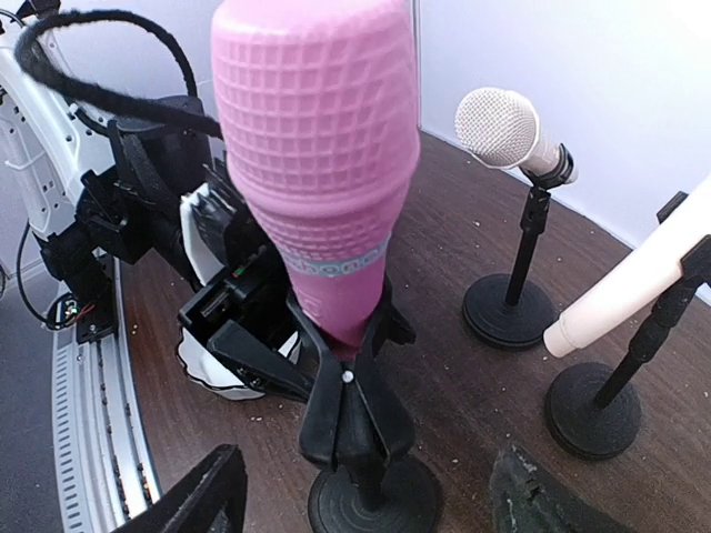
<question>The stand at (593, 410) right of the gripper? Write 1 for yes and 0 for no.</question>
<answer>1</answer>
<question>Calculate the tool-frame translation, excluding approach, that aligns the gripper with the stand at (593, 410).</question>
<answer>right: 22.4 cm, down: 16.4 cm</answer>
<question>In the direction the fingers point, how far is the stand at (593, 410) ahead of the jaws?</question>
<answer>15.6 cm</answer>
